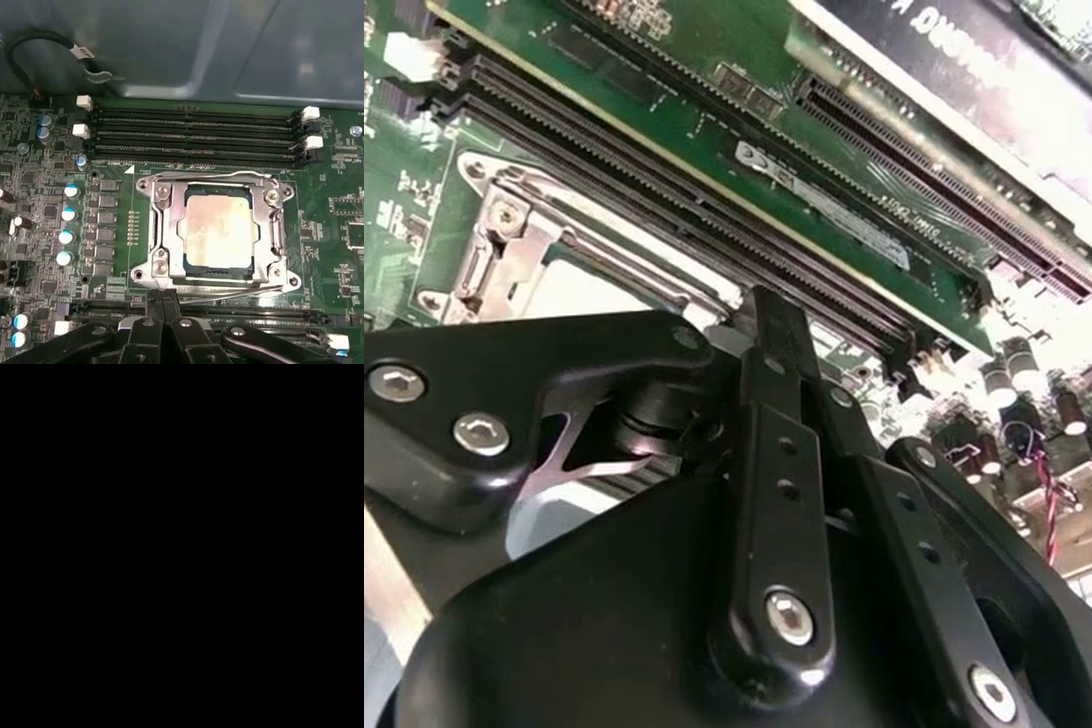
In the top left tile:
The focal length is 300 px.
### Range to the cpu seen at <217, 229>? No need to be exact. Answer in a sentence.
The z-distance from the camera to the cpu seen at <217, 229> is 18cm.

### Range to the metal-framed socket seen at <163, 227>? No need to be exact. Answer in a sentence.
The z-distance from the camera to the metal-framed socket seen at <163, 227> is 18cm.

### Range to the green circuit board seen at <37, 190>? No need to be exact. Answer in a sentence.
The z-distance from the camera to the green circuit board seen at <37, 190> is 19cm.

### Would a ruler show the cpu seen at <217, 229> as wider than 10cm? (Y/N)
N.

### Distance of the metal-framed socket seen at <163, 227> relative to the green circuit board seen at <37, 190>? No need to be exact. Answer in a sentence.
The Euclidean distance from the green circuit board seen at <37, 190> to the metal-framed socket seen at <163, 227> measures 8cm.

